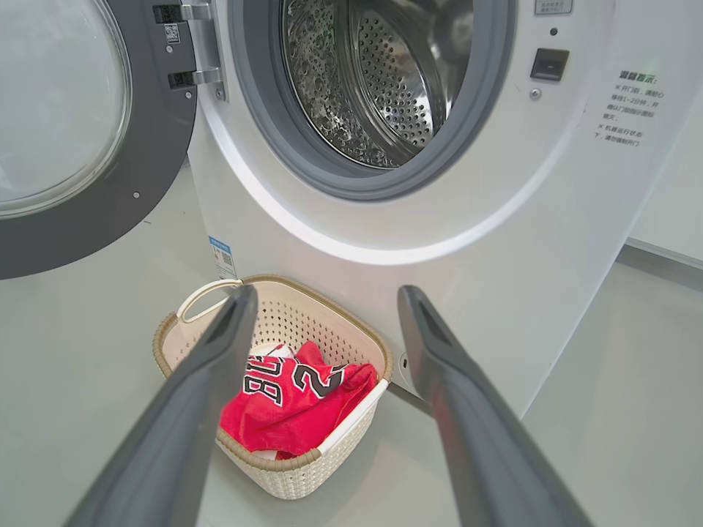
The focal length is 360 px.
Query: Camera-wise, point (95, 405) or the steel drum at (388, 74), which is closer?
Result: steel drum at (388, 74)
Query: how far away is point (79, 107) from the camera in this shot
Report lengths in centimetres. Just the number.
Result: 37.6
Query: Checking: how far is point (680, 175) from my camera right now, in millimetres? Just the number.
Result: 774
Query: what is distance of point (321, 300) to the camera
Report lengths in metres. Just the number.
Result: 0.530
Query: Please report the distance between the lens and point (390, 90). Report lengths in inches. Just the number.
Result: 17.4
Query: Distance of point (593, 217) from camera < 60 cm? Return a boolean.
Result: true
